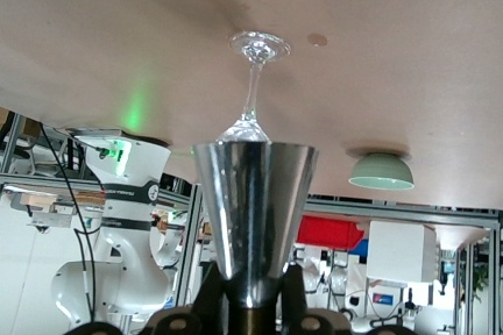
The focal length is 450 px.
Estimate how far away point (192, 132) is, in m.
0.930
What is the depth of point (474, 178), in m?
1.060
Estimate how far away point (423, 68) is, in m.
0.506
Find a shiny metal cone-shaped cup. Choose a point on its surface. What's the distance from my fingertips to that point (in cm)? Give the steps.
Where the fingertips would meet: pixel (254, 306), depth ≈ 16.4 cm
Shiny metal cone-shaped cup: pixel (254, 183), depth ≈ 12.8 cm
Forward = object depth − fingertip depth = 12.8 − 16.4 = -3.6 cm
Right of the fingertips ≈ 0.2 cm
Down from the fingertips ≈ -4.9 cm
Distance = √(forward² + right² + down²) = √((-3.6)² + 0.2² + (-4.9)²) = 6.1 cm
